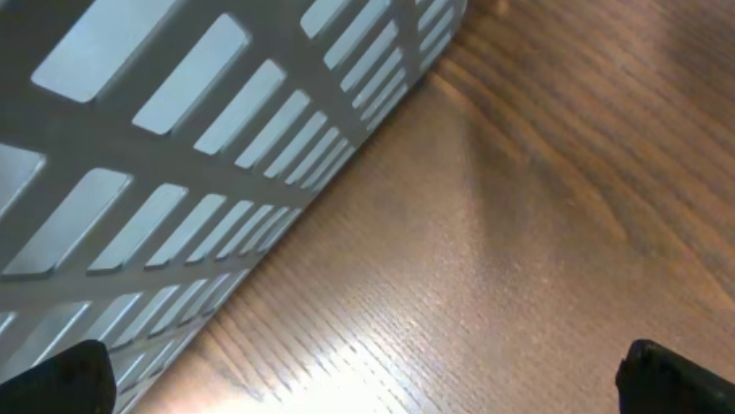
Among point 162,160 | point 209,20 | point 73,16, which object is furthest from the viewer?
point 162,160

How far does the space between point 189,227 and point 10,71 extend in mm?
81

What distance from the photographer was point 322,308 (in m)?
0.276

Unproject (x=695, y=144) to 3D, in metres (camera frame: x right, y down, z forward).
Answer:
(0.158, -0.030, 0.252)

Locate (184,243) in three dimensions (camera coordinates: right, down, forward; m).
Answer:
(-0.052, 0.010, 0.148)

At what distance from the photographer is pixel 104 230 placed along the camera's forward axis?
0.107 m

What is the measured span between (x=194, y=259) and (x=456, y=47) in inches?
7.27

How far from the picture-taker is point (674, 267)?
0.248 metres

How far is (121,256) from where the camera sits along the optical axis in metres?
0.122

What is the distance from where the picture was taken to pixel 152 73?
0.276 feet

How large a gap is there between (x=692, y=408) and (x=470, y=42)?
0.236m

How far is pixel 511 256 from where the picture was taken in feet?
0.860

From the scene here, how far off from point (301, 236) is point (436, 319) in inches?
3.25

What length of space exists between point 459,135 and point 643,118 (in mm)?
90

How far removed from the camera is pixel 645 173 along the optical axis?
25.5 cm

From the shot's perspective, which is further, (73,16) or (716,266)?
(716,266)

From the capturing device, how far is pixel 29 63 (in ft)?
0.214

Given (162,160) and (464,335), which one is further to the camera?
(464,335)

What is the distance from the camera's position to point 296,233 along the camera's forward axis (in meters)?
0.283

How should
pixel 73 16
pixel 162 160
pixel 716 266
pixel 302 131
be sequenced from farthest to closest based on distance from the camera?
1. pixel 716 266
2. pixel 302 131
3. pixel 162 160
4. pixel 73 16

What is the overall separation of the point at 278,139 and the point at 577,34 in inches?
7.65

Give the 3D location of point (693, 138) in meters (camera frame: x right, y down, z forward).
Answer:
(0.158, -0.033, 0.253)

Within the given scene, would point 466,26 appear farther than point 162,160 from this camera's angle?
Yes
